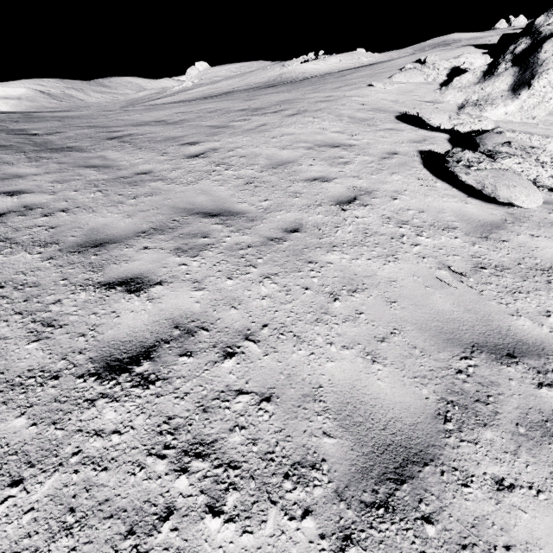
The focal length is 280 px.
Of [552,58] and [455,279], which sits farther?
[552,58]

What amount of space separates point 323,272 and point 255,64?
66.2m

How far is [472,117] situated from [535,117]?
365 centimetres

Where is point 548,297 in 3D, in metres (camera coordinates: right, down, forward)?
(3.28, 0.26, 3.33)

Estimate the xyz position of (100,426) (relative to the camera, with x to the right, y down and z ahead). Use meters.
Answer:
(-1.26, 1.07, 1.98)

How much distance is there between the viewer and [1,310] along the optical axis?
2.78m

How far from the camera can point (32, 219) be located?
14.2 feet

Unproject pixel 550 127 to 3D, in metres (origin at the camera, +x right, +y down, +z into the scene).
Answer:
(8.91, -4.84, 8.98)

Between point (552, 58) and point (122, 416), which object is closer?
point (122, 416)

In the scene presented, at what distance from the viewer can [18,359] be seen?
2367 mm

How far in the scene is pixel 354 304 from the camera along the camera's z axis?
304cm

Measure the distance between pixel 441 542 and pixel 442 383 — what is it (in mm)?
1101

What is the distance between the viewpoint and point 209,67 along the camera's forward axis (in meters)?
56.6

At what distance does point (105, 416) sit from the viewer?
2027 mm

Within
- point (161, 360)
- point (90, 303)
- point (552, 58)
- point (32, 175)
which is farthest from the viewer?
point (552, 58)

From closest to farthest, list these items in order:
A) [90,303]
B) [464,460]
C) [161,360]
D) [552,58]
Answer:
[464,460], [161,360], [90,303], [552,58]

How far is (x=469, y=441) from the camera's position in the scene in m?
2.04

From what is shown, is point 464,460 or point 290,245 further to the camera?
point 290,245

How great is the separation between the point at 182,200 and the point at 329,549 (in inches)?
194

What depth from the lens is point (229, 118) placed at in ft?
32.4

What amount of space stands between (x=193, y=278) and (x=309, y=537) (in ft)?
8.18

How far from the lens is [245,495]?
173 centimetres

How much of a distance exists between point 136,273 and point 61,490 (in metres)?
2.11
